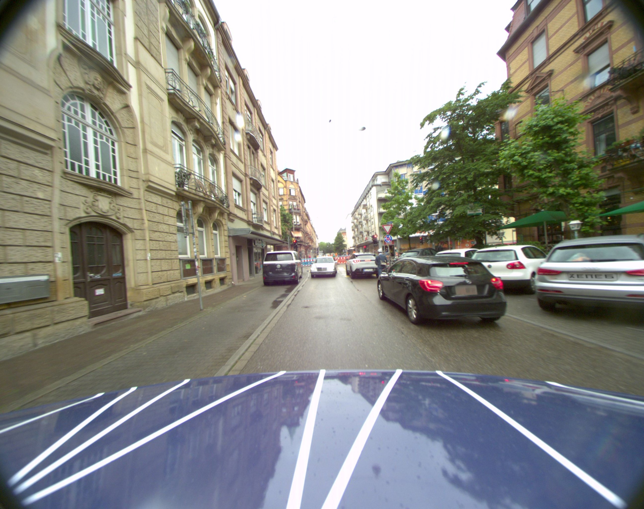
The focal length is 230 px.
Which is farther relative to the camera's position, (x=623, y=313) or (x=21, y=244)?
(x=21, y=244)

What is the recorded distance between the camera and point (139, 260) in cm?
689

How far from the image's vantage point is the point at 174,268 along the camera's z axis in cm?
835

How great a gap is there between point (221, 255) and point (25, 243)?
8.32 meters

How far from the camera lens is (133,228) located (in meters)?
6.81

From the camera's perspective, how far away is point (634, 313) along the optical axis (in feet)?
12.5

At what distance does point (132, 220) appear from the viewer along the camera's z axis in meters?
6.82

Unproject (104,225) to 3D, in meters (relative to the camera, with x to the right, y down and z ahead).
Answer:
(-5.81, -0.84, 6.00)

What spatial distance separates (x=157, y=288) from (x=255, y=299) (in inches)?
129

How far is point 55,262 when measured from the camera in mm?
4698

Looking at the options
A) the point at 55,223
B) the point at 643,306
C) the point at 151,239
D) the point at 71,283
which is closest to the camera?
the point at 643,306

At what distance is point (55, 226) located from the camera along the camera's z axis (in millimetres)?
4860

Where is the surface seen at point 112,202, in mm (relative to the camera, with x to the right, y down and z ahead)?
(-5788, -1481, 6198)

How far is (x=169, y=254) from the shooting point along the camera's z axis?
26.7 feet

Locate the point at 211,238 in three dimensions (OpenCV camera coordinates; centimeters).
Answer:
(-557, -89, 1123)

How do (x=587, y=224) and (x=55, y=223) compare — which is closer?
(x=55, y=223)

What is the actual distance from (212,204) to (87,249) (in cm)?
522

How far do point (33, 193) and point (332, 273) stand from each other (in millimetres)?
13329

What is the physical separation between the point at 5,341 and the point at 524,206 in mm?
23786

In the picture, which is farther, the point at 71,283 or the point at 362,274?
the point at 362,274

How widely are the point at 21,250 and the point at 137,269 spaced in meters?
2.74

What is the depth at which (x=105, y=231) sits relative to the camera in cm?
619

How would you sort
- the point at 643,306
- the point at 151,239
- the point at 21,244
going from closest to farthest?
the point at 643,306, the point at 21,244, the point at 151,239
